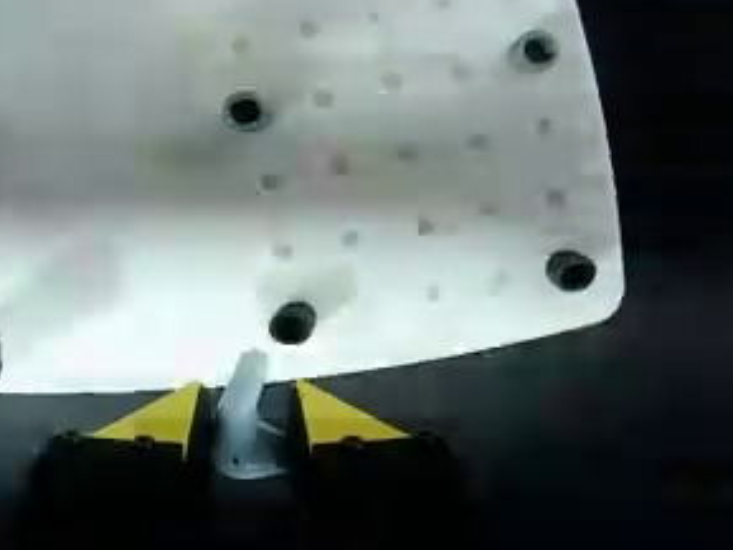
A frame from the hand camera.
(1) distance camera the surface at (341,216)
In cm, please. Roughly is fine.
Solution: Approx. 15 centimeters
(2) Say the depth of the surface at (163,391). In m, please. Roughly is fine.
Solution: Approx. 0.17 meters
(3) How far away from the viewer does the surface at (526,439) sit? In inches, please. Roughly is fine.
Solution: Approx. 7 inches
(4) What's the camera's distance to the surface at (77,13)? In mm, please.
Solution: Approx. 137 millimeters
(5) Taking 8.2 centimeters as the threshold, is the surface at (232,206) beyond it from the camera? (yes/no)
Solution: Yes
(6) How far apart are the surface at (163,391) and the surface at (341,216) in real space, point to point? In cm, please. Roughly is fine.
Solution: Approx. 8 centimeters
